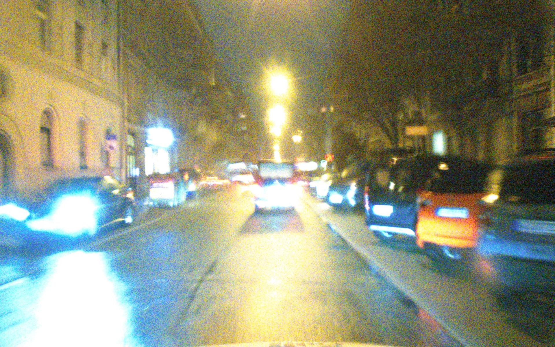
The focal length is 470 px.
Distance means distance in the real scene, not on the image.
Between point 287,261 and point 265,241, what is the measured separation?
8.71ft

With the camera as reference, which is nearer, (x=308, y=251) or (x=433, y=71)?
(x=308, y=251)

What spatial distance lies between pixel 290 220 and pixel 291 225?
99 cm

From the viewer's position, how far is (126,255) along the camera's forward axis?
9.00 metres

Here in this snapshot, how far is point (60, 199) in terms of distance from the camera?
9763 mm

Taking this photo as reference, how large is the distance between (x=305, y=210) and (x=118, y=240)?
968cm

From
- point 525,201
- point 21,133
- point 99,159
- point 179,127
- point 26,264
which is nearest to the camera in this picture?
point 525,201

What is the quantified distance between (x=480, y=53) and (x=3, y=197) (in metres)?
14.3

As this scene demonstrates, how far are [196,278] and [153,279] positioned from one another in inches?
26.4

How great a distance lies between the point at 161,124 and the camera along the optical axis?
3315 centimetres

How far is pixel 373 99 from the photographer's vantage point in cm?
2669

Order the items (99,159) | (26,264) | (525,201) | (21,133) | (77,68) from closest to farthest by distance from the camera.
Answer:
(525,201)
(26,264)
(21,133)
(77,68)
(99,159)

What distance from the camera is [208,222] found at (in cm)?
1477

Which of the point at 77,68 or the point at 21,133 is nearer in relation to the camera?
the point at 21,133

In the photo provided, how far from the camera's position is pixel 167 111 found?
34.5 m

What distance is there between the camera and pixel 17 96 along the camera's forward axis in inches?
570

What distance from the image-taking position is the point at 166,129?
34.2 meters

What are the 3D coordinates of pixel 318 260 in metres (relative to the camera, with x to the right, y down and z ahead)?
(0.68, 1.56, 8.53)

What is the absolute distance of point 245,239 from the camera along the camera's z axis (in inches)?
429

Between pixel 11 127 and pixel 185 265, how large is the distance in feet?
31.1

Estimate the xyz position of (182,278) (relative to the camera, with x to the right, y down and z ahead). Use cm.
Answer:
(-152, 157, 712)

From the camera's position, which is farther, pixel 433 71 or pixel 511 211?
pixel 433 71

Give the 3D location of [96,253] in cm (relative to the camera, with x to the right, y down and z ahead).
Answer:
(-370, 157, 931)
